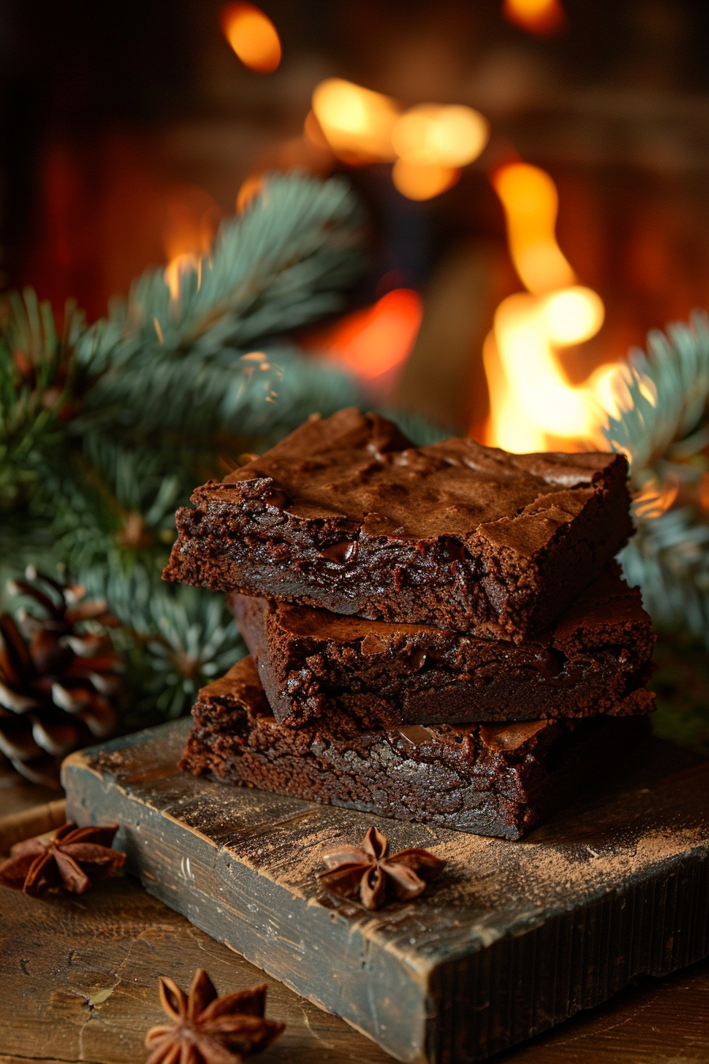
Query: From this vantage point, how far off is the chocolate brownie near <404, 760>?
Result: I'd estimate 314 mm.
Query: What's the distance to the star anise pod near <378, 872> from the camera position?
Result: Maybe 289 mm.
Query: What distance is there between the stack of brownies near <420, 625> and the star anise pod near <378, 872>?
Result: Close to 50 mm.
